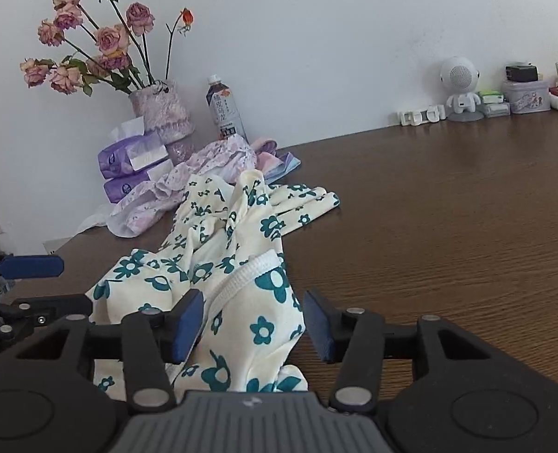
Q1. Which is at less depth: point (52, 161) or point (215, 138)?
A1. That would be point (215, 138).

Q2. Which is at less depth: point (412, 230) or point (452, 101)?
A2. That would be point (412, 230).

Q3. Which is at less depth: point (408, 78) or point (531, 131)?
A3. That would be point (531, 131).

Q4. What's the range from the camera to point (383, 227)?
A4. About 35 cm.

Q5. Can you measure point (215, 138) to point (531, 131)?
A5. That's roughly 70 cm.

